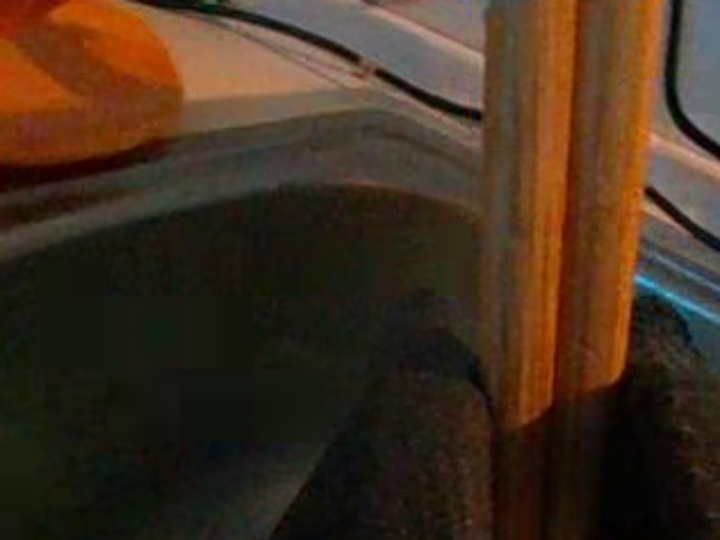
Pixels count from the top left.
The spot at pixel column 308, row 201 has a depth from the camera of 0.368 metres.
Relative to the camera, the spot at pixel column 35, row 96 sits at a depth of 0.331 metres.
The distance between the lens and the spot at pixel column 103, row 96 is 0.345 metres.
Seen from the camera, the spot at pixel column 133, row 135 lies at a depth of 0.315 metres.
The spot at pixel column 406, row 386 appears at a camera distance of 0.078 metres.
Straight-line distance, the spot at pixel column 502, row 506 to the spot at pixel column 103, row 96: 0.295 metres.
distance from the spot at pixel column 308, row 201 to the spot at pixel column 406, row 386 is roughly 0.293 metres
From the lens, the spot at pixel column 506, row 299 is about 0.077 metres away.
